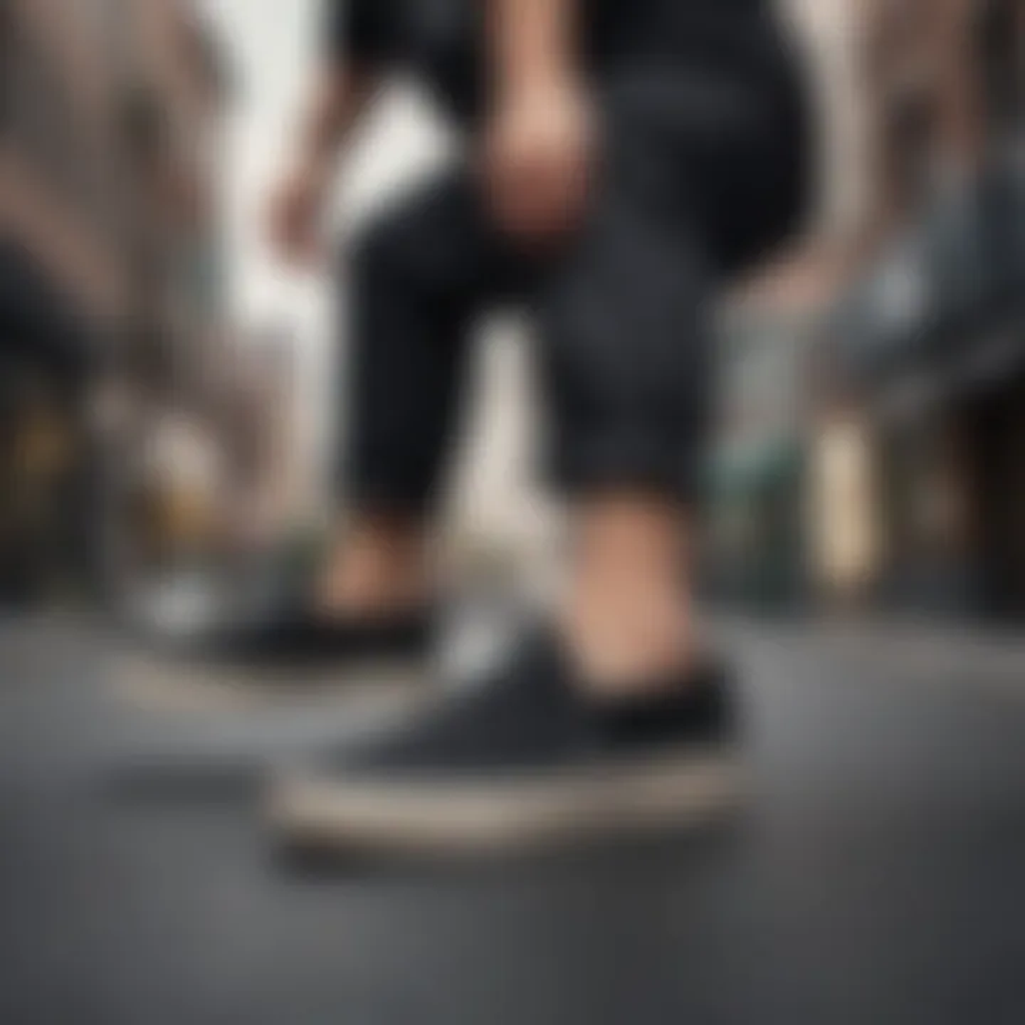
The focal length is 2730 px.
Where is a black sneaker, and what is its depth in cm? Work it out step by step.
Location: (523, 770)
Edges: (271, 809), (732, 732)
Size in pixels = sqrt((732 - 271)^2 + (809 - 732)^2) = 467 px
Actual size ≈ 27.2 cm
Depth = focal length * actual size / size in pixels = 2730 * 27.2 / 467 = 159.0 cm
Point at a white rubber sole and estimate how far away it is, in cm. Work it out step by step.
Location: (503, 806)
Edges: (272, 823), (742, 789)
Size in pixels = sqrt((742 - 272)^2 + (823 - 789)^2) = 471 px
Actual size ≈ 26.8 cm
Depth = focal length * actual size / size in pixels = 2730 * 26.8 / 471 = 155.3 cm
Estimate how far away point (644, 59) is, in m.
1.714
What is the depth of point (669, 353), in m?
1.665
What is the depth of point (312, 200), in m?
1.893
